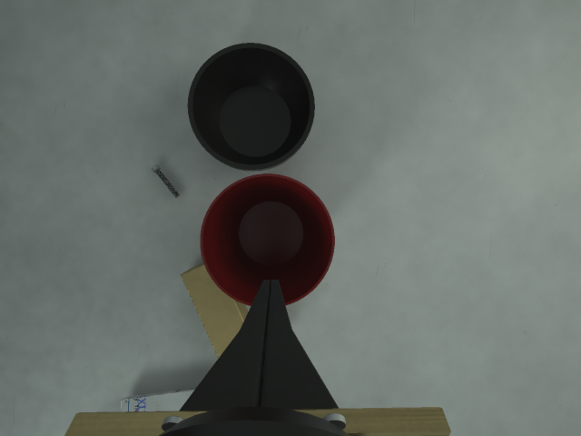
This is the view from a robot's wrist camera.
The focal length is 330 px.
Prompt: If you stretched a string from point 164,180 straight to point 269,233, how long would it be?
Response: 3 in

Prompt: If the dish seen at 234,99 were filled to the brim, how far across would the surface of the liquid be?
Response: 3 in

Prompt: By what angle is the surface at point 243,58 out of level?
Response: 82°

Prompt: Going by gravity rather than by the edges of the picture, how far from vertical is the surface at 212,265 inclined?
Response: 2°

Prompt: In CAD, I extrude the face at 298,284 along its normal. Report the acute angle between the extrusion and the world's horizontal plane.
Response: 3°

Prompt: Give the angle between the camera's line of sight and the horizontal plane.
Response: 88°

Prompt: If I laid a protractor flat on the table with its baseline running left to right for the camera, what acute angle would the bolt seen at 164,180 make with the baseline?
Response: 52°

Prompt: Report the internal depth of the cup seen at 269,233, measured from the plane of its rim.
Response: 3 in

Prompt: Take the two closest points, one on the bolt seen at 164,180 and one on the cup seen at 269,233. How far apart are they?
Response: 2 in

